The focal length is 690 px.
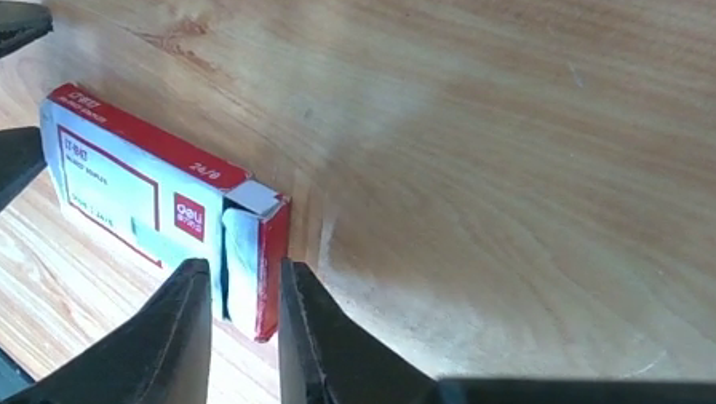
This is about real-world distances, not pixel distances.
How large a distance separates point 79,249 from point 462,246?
0.15m

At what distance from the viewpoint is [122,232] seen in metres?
0.18

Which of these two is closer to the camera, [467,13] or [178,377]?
[178,377]

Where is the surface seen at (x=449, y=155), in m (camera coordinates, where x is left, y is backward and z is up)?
(-0.015, -0.123, 0.008)

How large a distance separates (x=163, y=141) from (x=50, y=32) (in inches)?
1.86

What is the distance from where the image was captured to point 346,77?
12.8 cm

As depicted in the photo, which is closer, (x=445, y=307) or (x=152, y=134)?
(x=445, y=307)

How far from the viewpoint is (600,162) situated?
10.9 cm

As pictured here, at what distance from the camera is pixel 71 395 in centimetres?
7.1

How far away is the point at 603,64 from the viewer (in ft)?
0.34

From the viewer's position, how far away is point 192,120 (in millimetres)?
159

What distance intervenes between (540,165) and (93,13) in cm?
11.5

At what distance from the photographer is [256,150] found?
0.494 ft

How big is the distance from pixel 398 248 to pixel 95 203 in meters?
0.09

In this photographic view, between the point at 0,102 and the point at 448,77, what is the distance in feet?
0.54

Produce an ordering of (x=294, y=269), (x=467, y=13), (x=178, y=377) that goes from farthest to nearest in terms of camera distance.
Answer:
(x=294, y=269)
(x=467, y=13)
(x=178, y=377)

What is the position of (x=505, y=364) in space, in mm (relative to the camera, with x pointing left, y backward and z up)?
(-27, -136, -31)

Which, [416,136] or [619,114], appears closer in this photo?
[619,114]

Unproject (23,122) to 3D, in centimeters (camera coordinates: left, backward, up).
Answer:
(10.9, -20.9, 2.6)

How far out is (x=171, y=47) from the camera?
15.2cm

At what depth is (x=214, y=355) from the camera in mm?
197

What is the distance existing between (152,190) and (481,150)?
81mm

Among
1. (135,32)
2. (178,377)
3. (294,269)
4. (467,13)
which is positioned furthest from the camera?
(135,32)
